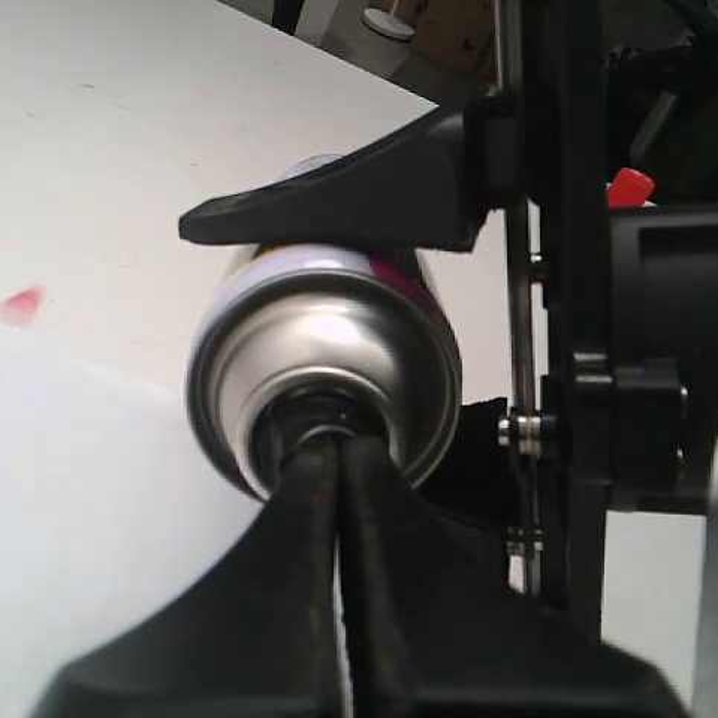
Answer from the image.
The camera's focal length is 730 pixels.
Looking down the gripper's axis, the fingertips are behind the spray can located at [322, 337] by 0.026 metres.
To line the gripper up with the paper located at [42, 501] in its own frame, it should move 0.107 metres left and 0.084 metres down.
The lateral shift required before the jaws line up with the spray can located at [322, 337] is 0.003 metres left.
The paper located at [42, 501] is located 0.188 metres from the end effector's fingertips.
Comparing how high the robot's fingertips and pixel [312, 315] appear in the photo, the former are lower.
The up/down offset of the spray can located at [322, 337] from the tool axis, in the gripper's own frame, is 0.022 metres up.
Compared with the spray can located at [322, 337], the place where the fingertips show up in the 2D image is lower.
